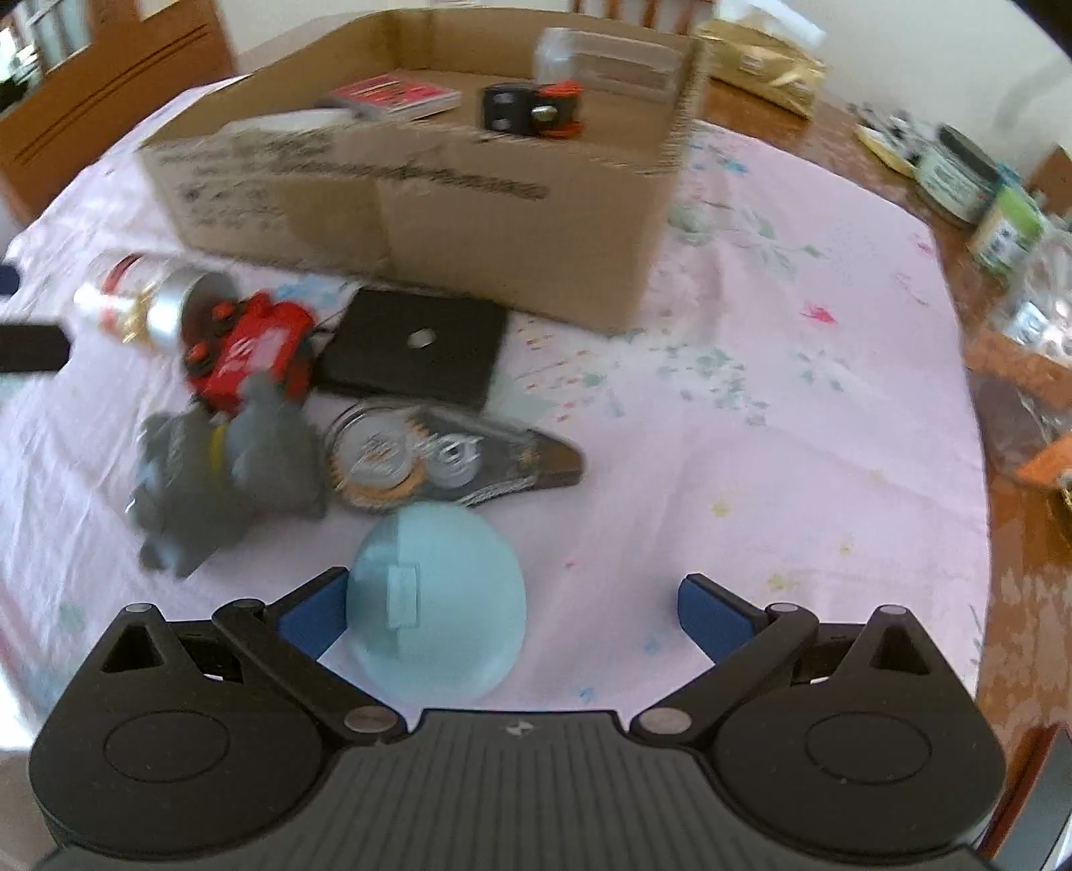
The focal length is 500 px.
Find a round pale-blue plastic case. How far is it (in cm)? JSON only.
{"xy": [436, 602], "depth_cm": 11.6}
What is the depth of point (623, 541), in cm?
15.8
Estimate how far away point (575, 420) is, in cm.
17.7
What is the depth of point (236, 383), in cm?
15.0
